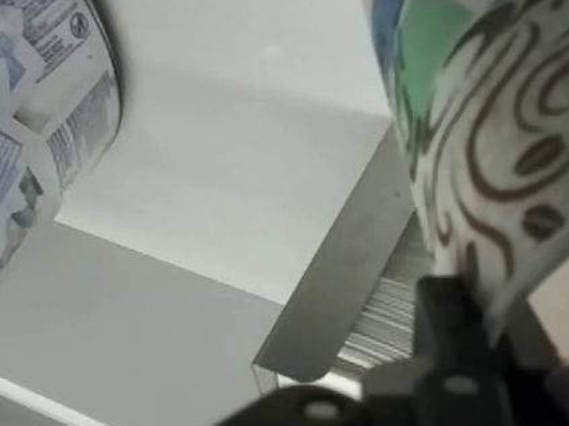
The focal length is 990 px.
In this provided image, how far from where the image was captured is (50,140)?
38.7 centimetres

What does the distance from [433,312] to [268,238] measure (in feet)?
1.031

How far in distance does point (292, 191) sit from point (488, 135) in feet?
0.898

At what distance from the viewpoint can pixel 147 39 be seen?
0.400m

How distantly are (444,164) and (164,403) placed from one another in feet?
1.110

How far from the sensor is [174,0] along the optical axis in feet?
1.227

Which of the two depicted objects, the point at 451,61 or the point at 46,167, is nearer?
the point at 451,61

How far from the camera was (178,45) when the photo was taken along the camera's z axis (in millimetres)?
394

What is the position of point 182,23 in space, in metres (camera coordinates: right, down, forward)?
(-0.039, -0.073, 0.383)

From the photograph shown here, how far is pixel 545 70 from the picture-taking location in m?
0.154

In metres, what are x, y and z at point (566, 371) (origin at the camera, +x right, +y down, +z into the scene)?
(0.038, 0.021, 0.131)

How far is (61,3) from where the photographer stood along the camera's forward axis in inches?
14.69

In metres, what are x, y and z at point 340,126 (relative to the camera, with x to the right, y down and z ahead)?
(0.022, -0.033, 0.382)

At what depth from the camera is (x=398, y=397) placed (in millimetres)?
132

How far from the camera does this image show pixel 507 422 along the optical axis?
119 mm

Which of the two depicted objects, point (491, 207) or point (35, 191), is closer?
point (491, 207)

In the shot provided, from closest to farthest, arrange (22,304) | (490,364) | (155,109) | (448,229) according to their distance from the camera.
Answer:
(490,364)
(448,229)
(155,109)
(22,304)

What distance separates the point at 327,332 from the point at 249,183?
5.70 inches

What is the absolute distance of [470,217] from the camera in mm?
153

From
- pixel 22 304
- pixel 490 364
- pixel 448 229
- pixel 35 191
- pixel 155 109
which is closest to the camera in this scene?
pixel 490 364

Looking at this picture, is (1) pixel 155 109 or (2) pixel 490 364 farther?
(1) pixel 155 109

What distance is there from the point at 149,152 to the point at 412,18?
285mm

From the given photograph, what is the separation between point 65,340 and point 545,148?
39.8 centimetres
